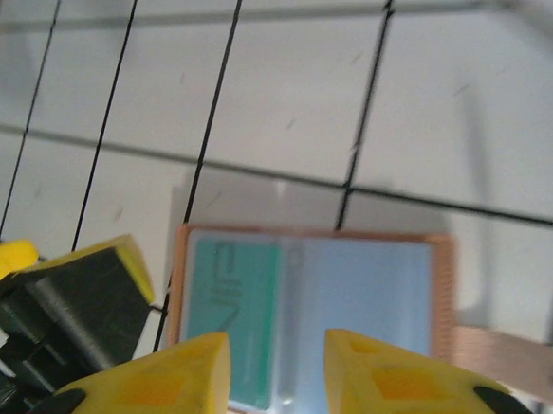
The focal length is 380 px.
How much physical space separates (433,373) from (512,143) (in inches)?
5.64

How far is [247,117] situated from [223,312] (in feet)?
0.386

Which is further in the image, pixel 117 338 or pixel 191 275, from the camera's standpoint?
pixel 191 275

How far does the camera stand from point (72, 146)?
0.300 m

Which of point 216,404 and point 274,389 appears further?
point 274,389

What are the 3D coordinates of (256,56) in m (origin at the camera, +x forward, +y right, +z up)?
(0.237, -0.013, 0.095)

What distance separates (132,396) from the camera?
0.066 m

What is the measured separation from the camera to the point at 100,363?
147mm

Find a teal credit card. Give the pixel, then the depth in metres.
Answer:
(230, 298), 0.209 metres

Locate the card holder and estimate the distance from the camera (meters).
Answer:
(362, 294), 0.186 meters

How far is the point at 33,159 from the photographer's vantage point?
32.0 centimetres

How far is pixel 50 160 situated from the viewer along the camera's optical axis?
0.310 m

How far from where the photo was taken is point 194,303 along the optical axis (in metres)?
0.221

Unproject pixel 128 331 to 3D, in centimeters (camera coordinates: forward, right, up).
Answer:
(16.0, -6.4, -5.4)

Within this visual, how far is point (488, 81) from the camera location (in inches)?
7.06

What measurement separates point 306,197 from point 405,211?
53 mm

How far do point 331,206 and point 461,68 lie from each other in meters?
0.092

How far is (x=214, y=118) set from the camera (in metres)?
0.244

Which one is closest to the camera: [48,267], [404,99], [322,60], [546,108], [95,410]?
[95,410]
